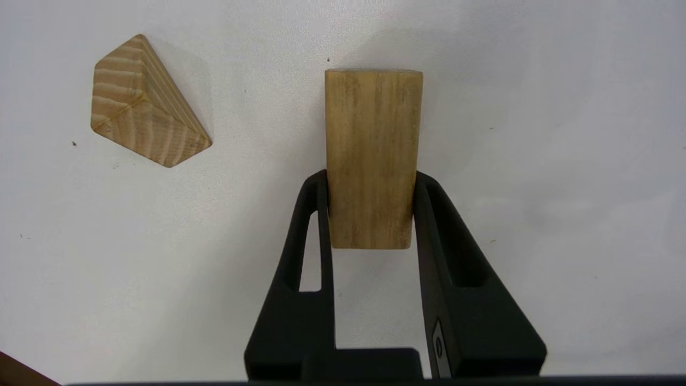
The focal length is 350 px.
**How wide does the hand have to open to take the triangular building block @ 145,102? Measure in m. Just the number.**
0.032

**Quick check: width of the arched building block @ 371,158? Measure in m. Just the number.**
0.029

**Estimate the physical length of the arched building block @ 371,158 from the picture. Measure in m. Just the number.**
0.060

